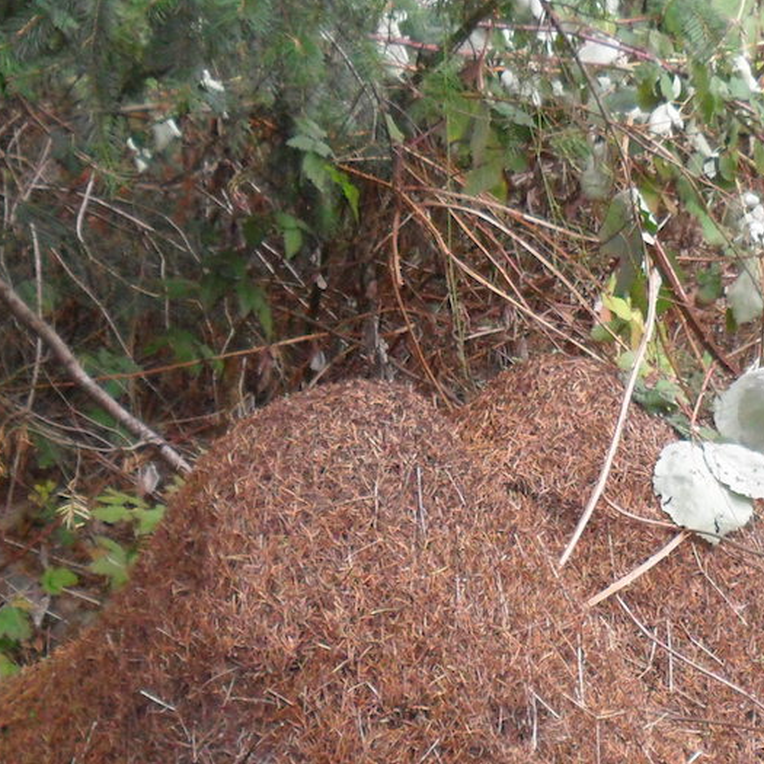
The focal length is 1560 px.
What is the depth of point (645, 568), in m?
2.918
